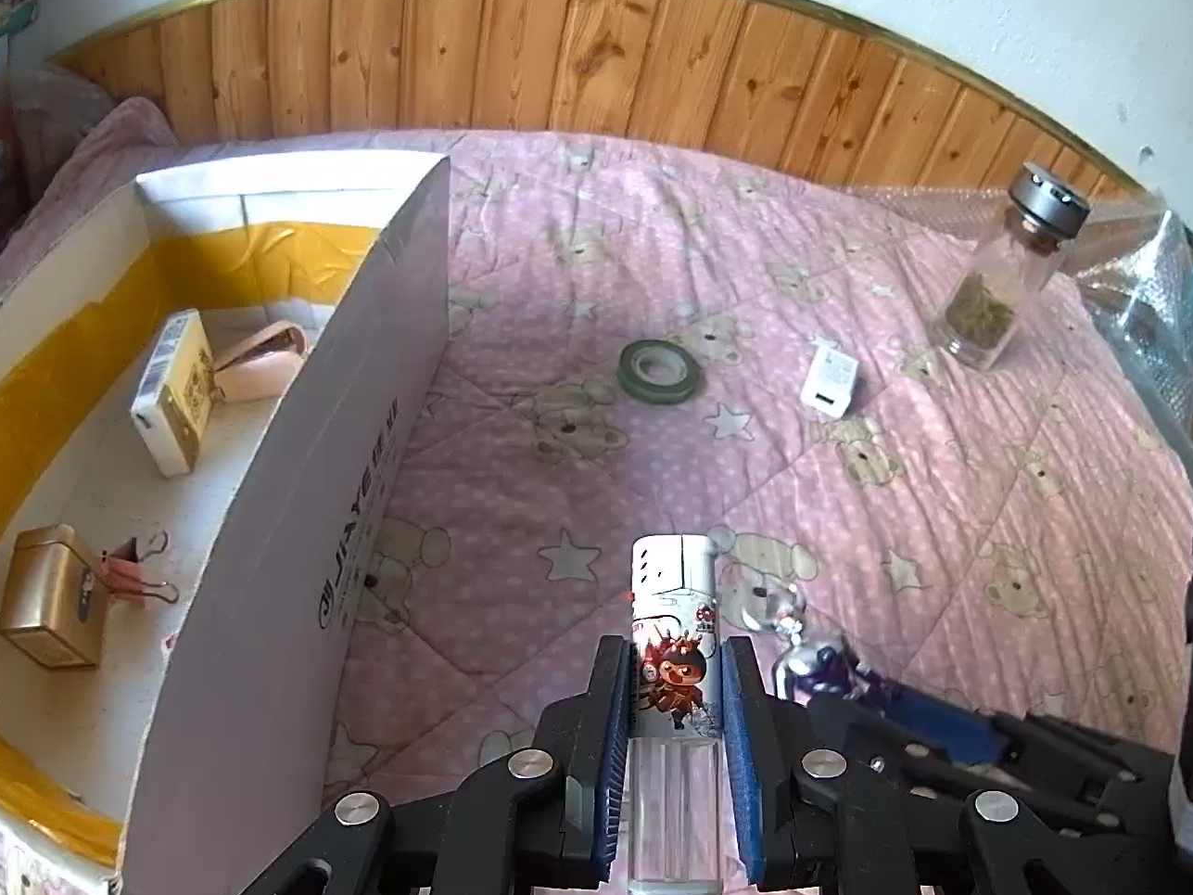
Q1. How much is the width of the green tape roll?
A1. Roughly 5.0 centimeters

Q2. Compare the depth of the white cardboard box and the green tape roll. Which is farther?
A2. The green tape roll

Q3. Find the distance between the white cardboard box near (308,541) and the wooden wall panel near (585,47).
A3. Roughly 58.5 centimeters

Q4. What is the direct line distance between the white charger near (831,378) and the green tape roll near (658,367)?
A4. Roughly 10.8 centimeters

